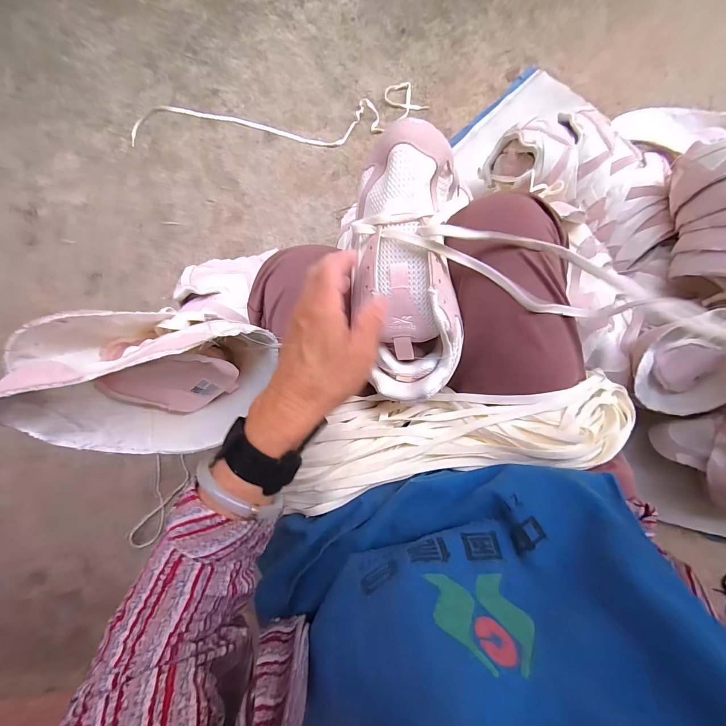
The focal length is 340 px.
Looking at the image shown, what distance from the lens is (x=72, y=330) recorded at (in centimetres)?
29.1

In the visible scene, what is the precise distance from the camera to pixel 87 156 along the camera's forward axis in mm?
829

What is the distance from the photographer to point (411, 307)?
307mm

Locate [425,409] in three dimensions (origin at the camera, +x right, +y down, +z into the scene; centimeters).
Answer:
(6.9, 5.1, 37.9)

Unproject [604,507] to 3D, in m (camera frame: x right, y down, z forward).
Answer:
(0.178, 0.106, 0.253)

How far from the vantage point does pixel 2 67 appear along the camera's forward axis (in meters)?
0.828

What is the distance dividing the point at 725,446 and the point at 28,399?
90.5 cm

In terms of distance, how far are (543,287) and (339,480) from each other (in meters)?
0.259

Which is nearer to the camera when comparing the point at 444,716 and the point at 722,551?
the point at 444,716

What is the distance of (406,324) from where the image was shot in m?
0.312

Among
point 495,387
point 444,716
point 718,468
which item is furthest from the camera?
point 718,468

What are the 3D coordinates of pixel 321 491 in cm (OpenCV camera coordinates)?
(-4.1, 12.5, 33.5)

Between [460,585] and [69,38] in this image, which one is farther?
[69,38]

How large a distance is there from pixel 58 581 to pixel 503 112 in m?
1.503

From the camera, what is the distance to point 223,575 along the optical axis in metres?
0.230

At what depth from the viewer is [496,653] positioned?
0.191 metres

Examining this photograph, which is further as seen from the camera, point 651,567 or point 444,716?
point 651,567

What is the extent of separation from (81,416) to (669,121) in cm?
105.4

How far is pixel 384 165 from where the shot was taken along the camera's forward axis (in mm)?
314

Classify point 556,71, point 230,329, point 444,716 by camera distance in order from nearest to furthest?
point 444,716 → point 230,329 → point 556,71

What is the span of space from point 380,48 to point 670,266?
0.779 meters

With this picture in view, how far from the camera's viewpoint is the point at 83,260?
872mm

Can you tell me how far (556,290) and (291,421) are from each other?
25.5 cm
